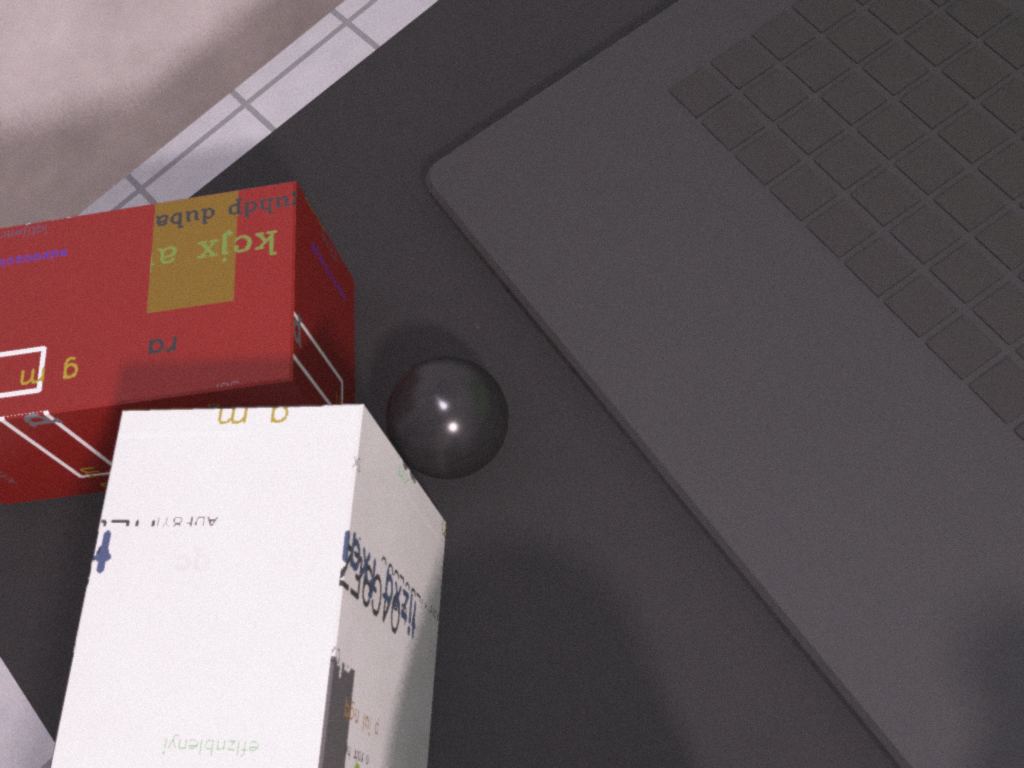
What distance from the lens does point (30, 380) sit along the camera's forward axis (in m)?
0.369

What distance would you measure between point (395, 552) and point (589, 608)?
0.241 ft

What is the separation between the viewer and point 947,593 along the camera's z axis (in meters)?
0.347

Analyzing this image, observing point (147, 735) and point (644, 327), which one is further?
point (644, 327)

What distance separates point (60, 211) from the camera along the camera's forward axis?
2.534 ft

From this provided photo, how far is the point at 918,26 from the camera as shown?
0.433m

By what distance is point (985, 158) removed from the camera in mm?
405

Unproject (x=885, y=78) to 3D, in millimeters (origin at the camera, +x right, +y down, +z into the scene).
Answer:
(132, -108, 424)

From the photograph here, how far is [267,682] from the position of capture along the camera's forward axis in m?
0.282

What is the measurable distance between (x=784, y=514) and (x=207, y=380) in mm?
178

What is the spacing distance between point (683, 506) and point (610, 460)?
30mm

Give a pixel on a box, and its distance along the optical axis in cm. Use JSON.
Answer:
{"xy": [162, 325], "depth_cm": 36.9}

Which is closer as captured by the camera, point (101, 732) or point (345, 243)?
point (101, 732)

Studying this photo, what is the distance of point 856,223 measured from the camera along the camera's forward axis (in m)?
0.402

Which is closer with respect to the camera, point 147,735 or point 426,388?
point 147,735

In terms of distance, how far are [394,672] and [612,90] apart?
0.230 m

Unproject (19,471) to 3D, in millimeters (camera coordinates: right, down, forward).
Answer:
(-164, 29, 402)

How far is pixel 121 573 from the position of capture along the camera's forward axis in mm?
300
